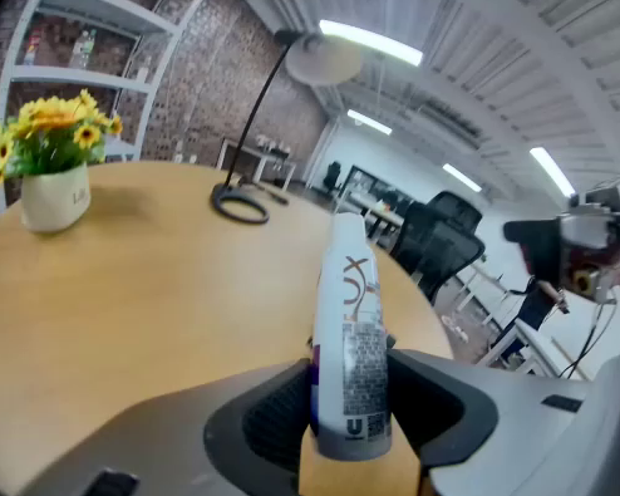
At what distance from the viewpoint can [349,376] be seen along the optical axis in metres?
0.074

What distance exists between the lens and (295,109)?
3849 millimetres

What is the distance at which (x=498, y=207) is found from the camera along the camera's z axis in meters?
3.623

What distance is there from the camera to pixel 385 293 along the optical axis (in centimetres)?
41.7

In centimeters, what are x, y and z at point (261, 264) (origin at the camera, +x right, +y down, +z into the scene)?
(-8.5, 2.8, 33.2)

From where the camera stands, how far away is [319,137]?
19.042 feet

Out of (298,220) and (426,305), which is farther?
(298,220)

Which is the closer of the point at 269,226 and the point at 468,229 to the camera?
the point at 269,226

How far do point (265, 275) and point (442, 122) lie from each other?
4.436 m

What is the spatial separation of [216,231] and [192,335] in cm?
22.8

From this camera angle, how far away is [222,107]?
226.8 cm

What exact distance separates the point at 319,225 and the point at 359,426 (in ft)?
1.982

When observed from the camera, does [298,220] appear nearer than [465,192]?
Yes

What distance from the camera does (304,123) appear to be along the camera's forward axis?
4.585m

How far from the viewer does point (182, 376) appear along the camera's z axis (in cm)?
13.7

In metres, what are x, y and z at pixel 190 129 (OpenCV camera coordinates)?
(-1.541, -1.466, 2.040)

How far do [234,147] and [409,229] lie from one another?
3.081 m

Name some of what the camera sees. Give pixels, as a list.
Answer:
- tall white spray bottle (349, 342)
